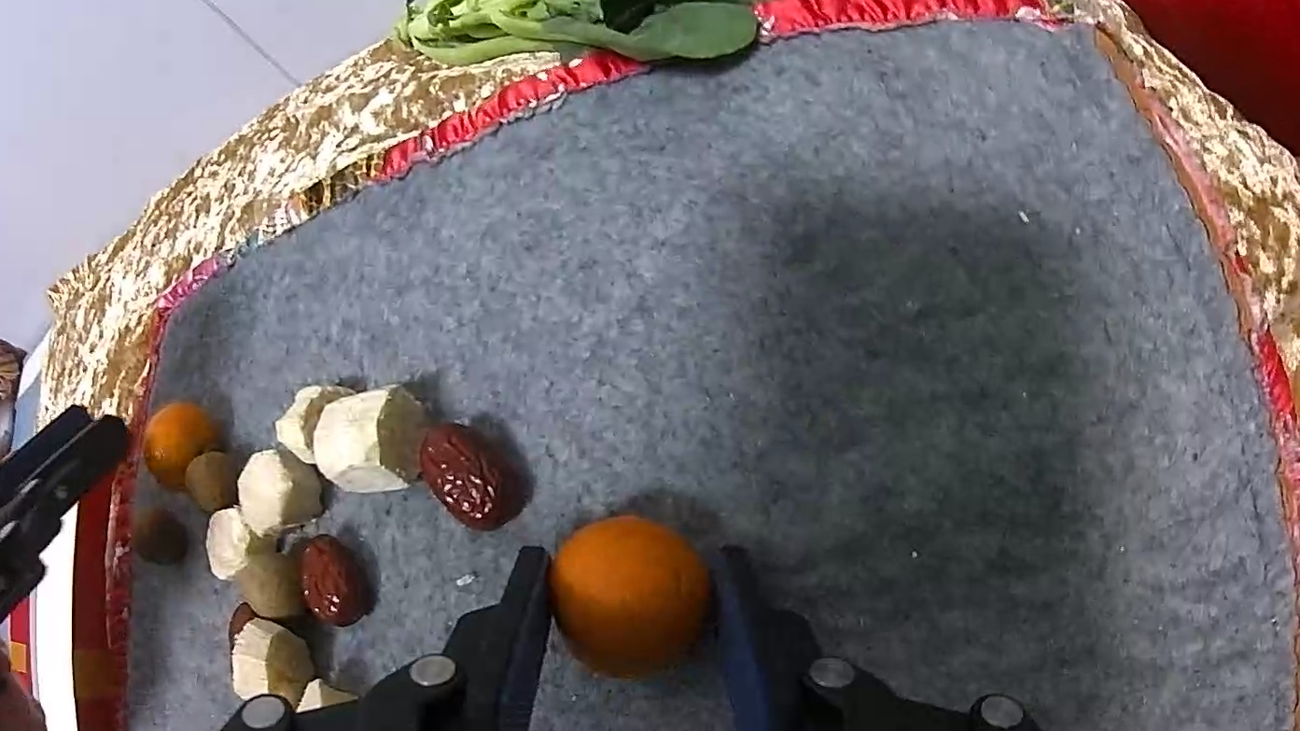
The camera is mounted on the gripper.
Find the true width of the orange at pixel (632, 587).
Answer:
30 mm wide.
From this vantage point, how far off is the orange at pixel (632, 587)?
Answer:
Roughly 101 mm.
